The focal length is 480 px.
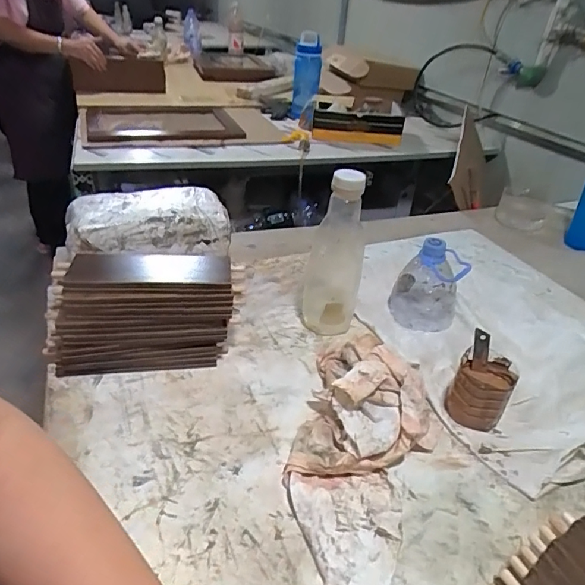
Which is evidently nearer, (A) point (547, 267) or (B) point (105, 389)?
(B) point (105, 389)

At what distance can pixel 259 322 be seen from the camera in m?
0.71

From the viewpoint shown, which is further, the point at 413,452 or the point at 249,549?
the point at 413,452

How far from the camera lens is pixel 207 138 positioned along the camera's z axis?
66.50 inches

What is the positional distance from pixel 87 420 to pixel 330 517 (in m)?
0.28

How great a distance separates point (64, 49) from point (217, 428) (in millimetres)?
2346

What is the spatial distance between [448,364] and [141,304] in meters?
0.39

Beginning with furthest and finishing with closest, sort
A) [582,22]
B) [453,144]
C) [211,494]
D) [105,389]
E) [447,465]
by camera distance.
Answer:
[453,144] → [582,22] → [105,389] → [447,465] → [211,494]

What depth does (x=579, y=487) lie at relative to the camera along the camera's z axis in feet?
1.62

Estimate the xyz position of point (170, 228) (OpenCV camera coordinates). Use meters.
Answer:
(-0.200, -0.105, 0.782)

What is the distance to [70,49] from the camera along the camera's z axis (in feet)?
7.31

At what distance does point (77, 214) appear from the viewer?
751mm

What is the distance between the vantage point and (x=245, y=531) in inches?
16.91

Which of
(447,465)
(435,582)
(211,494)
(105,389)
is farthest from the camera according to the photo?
(105,389)

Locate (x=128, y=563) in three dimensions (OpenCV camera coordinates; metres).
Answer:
(-0.101, 0.167, 0.294)

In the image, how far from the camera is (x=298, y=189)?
77.02 inches

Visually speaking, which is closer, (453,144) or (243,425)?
(243,425)

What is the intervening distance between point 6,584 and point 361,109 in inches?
75.20

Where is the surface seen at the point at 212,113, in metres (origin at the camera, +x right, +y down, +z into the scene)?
(-0.352, -0.789, 2.096)

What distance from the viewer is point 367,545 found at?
42.6cm

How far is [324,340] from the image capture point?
2.255 feet

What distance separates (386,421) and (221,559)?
21.1 cm

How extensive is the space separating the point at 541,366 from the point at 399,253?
1.265 feet
